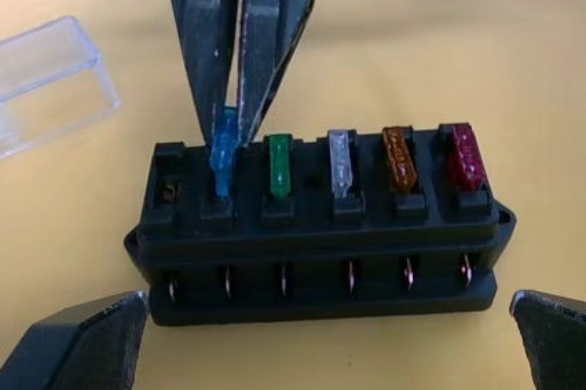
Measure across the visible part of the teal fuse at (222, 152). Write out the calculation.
Physical size ≈ 2.2 cm
Edge pixels: (218, 195), (228, 107)
Size in pixels = √((228 − 218)² + (195 − 107)²) = 89 px
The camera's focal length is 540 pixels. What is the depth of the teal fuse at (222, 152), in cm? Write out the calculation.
Depth = focal length × physical size / size in pixels = 540 × 2.2 / 89 = 13.3 cm
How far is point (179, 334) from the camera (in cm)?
15.2
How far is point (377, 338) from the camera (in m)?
0.145
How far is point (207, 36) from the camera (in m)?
0.128
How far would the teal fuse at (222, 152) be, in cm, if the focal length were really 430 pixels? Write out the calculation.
Depth = focal length × physical size / size in pixels = 430 × 2.2 / 89 = 10.6 cm
